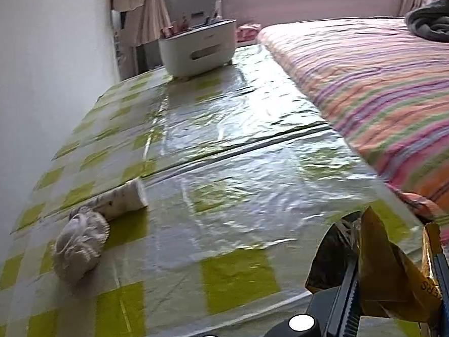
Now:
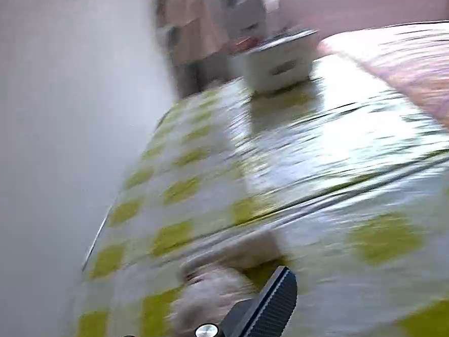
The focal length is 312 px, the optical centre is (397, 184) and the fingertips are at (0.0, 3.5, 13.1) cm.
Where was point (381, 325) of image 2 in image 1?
[190, 263]
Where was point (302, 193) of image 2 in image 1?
[177, 159]
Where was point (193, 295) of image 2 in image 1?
[66, 228]
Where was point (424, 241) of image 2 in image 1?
[249, 200]
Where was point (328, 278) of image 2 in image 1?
[168, 225]
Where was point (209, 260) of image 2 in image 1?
[87, 206]
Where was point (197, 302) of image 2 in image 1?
[68, 232]
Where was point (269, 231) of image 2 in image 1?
[136, 184]
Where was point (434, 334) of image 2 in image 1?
[223, 275]
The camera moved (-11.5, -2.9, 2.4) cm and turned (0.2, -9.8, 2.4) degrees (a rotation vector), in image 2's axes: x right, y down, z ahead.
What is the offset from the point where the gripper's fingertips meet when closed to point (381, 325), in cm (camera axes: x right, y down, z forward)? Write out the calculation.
Match in image 1: (190, 263)
Lens distortion: too large to triangulate
Depth: about 20.3 cm
Right of the camera: about -1.1 cm
Down from the camera: about 9.9 cm
Offset = (right, down, depth) - fingertips = (-1.1, 9.9, 20.3) - (0.0, 3.5, 13.1) = (-1.1, 6.4, 7.2) cm
Between the fingers? no
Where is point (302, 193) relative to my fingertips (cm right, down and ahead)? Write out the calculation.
Match in image 1: (177, 159)
Lens distortion: too large to triangulate
Depth: about 34.3 cm
Right of the camera: about -10.8 cm
Down from the camera: about 1.0 cm
Offset = (right, down, depth) - fingertips = (-10.8, 1.0, 34.3) - (0.0, 3.5, 13.1) = (-10.8, -2.5, 21.2) cm
Between the fingers? no
